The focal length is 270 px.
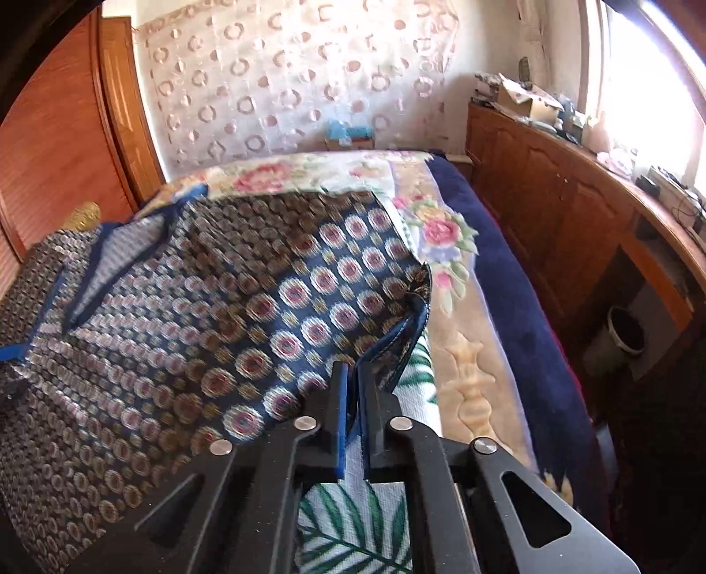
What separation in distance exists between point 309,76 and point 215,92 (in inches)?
27.10

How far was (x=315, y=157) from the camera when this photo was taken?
3.816 ft

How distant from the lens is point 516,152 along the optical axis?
1.097 m

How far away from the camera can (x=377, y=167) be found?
1.039 meters

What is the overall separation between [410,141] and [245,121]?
1.197m

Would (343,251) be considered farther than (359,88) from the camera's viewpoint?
No

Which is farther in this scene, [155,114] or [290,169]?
[155,114]

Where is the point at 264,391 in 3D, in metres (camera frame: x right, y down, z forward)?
(-0.044, 0.046, 0.126)

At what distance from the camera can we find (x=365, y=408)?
0.087 m

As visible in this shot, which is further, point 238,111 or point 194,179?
point 238,111

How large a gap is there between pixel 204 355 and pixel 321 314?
0.249 ft

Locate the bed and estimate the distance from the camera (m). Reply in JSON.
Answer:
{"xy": [521, 309], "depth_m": 0.499}

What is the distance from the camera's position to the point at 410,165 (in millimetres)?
1052

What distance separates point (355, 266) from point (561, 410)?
45.7cm

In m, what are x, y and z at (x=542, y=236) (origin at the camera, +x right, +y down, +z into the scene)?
(0.890, -0.298, 1.026)

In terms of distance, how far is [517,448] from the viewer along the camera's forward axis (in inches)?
12.67

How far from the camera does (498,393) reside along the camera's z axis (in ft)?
1.271

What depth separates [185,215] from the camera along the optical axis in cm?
23.0
